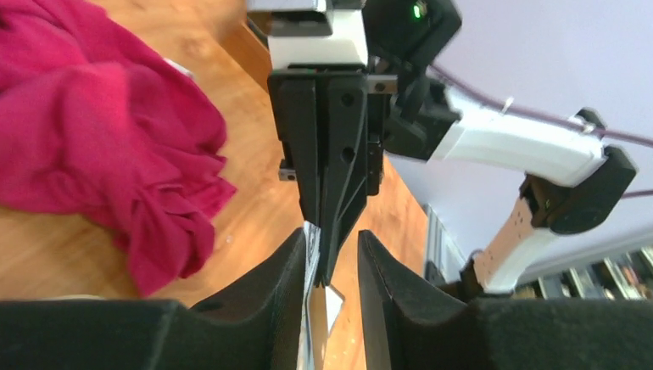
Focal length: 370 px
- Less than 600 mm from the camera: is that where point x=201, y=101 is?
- yes
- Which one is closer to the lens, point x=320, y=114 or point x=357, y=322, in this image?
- Point x=320, y=114, I think.
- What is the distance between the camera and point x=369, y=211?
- The depth is 672 mm.
